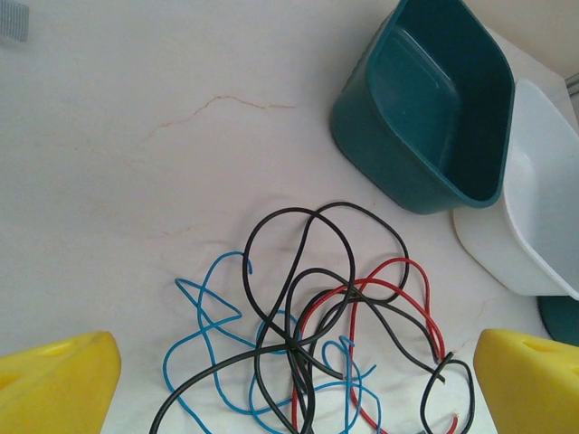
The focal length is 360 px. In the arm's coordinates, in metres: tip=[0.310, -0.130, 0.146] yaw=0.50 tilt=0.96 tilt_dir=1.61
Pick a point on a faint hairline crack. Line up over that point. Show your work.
Faint hairline crack: pixel (220, 97)
Going straight down, the gripper lands at: (171, 353)
Error right in the picture ≈ 0.014 m
Error up in the picture ≈ 0.177 m
Picture right, in the arm's axes = (cos(yaw), sin(yaw)) = (cos(0.50), sin(0.50)) = (0.878, 0.479)
Picture up, in the arm's axes = (-sin(yaw), cos(yaw)) = (-0.479, 0.878)
Move = error right · picture right + error up · picture up = 0.014 · (0.878, 0.479) + 0.177 · (-0.479, 0.878) = (-0.072, 0.162) m
New position = tip + move = (0.310, -0.130) + (-0.072, 0.162) = (0.238, 0.032) m
Length of the move = √((-0.072)² + 0.162²) = 0.177 m
Lined up already (within 0.02 m)? 0.177 ≥ 0.02, so no
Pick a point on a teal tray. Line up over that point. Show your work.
Teal tray: pixel (421, 115)
Going straight down, the gripper lands at: (171, 353)
Error right in the picture ≈ 0.238 m
Error up in the picture ≈ 0.244 m
Picture right, in the arm's axes = (cos(yaw), sin(yaw)) = (cos(0.50), sin(0.50)) = (0.878, 0.479)
Picture up, in the arm's axes = (-sin(yaw), cos(yaw)) = (-0.479, 0.878)
Move = error right · picture right + error up · picture up = 0.238 · (0.878, 0.479) + 0.244 · (-0.479, 0.878) = (0.092, 0.328) m
New position = tip + move = (0.310, -0.130) + (0.092, 0.328) = (0.402, 0.198) m
Length of the move = √(0.092² + 0.328²) = 0.341 m
Lined up already (within 0.02 m)? 0.341 ≥ 0.02, so no
